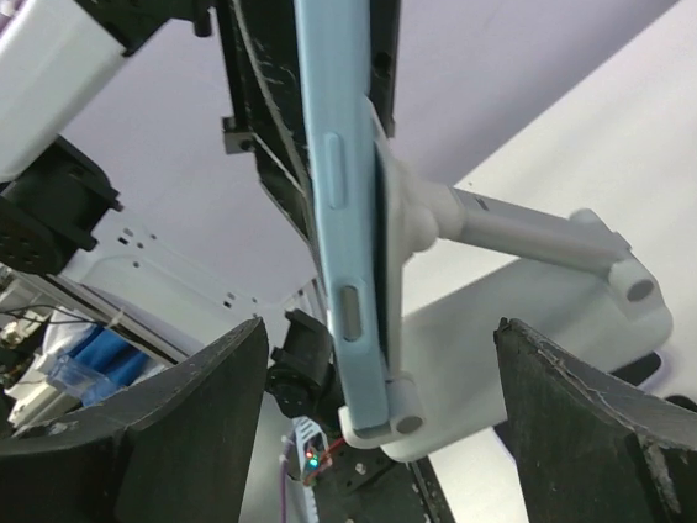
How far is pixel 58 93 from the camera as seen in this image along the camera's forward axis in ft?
1.113

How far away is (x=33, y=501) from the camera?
5.5cm

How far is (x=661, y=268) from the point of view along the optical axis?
47.0 centimetres

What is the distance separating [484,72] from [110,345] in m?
0.854

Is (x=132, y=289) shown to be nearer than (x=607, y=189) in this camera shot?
Yes

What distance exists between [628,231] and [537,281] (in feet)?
1.251

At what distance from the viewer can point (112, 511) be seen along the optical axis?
6.7 cm

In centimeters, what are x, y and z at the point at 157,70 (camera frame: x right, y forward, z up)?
(-24.0, 69.4, 24.1)

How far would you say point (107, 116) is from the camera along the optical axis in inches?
27.89

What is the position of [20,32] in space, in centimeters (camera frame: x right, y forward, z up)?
(-18.3, 31.2, 12.8)

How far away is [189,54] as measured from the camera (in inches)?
27.20

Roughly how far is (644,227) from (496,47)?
0.380 metres

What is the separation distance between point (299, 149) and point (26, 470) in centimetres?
15.3

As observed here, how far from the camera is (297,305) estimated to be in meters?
0.866

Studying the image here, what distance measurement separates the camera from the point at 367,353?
5.72 inches

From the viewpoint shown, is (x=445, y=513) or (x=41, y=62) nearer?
(x=41, y=62)

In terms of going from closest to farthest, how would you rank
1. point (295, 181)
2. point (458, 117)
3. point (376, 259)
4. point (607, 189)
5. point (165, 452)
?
point (165, 452) < point (376, 259) < point (295, 181) < point (607, 189) < point (458, 117)

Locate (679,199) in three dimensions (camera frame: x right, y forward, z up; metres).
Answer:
(0.330, 0.507, 0.062)

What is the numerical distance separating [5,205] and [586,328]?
405 millimetres

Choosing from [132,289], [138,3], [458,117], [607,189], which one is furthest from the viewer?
[458,117]

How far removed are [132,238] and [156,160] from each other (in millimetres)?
305

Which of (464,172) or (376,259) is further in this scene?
(464,172)

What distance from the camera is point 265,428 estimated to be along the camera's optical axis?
2.319 ft
